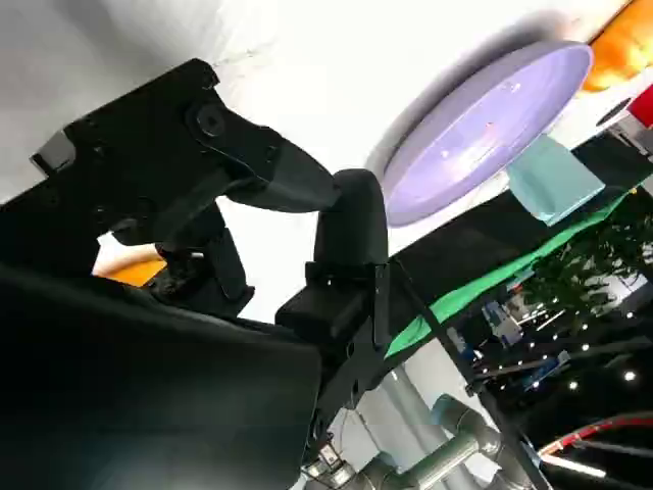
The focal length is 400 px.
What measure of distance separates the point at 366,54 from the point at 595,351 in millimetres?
5857

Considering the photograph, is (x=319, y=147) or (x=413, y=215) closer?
(x=319, y=147)

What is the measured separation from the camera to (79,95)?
13.1 centimetres

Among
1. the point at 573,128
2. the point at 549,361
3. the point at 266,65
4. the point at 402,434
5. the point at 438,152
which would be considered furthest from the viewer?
the point at 549,361

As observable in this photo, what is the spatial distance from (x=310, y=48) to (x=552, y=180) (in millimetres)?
406

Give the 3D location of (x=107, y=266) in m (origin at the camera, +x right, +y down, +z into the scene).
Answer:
(-0.120, 0.010, 0.217)

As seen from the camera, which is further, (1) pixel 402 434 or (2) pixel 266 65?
(1) pixel 402 434

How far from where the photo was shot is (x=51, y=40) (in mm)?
113

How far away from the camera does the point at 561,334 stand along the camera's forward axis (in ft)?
16.734

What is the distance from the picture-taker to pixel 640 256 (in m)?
3.705

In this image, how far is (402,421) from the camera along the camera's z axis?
179.1cm

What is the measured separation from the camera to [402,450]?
5.848 ft

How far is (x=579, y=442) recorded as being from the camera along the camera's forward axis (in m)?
4.718

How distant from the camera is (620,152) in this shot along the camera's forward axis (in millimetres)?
1015

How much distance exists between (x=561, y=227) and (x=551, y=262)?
3.504 metres

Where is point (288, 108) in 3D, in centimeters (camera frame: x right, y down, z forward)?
(-1.9, -6.8, 19.3)

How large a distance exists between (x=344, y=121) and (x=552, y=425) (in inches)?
241.31

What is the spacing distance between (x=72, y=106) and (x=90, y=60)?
0.018m

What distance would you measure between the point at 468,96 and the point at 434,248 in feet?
2.413

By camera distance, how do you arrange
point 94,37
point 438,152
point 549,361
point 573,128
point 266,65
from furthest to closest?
point 549,361 → point 573,128 → point 438,152 → point 266,65 → point 94,37

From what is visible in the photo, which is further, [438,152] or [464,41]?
[438,152]

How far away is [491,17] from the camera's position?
22.4 centimetres

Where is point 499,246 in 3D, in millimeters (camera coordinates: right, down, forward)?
(408, -5, 943)
